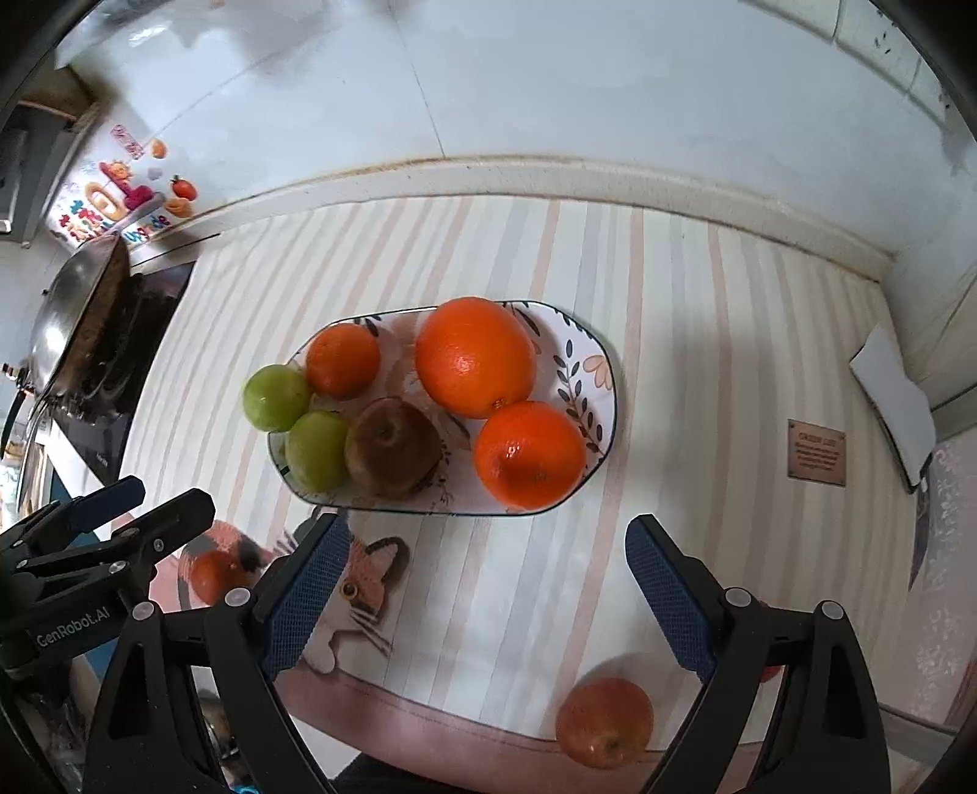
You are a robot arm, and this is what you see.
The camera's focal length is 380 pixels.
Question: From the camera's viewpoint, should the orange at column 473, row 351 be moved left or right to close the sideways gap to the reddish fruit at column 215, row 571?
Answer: left

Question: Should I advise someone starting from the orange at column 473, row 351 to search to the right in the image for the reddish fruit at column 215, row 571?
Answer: no

